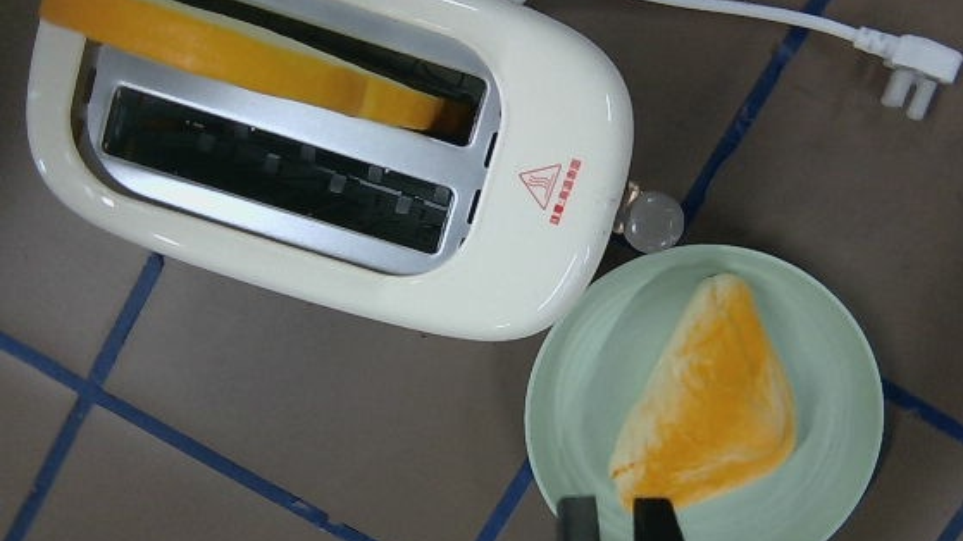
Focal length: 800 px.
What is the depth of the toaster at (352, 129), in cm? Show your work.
Real size ≈ 21.6 cm
Opposite edges: (38, 34), (617, 210)
Size in the image = √((617 - 38)² + (210 - 34)²) = 605 px
Depth = focal length × real size / size in the image = 800 × 21.6 / 605 = 28.6 cm
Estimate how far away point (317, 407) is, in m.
0.465
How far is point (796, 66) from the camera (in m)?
0.435
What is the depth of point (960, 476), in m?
0.464
